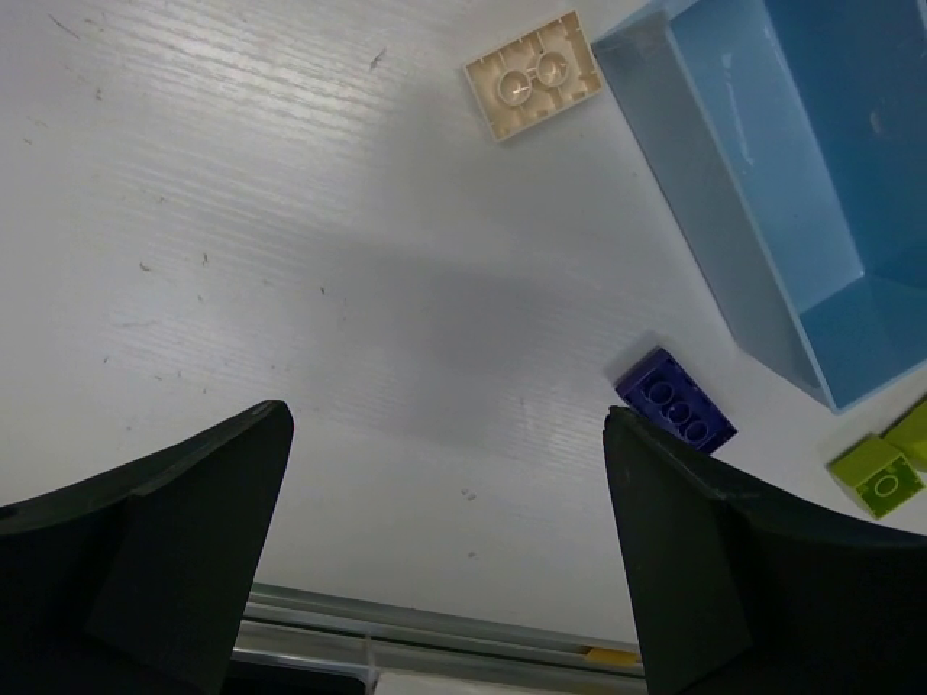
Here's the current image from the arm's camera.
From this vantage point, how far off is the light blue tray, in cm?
24.5
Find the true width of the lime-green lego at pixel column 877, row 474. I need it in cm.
3.5
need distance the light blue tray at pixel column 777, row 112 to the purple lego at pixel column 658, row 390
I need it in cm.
13.5
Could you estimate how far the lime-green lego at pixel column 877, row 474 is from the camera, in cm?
30.4
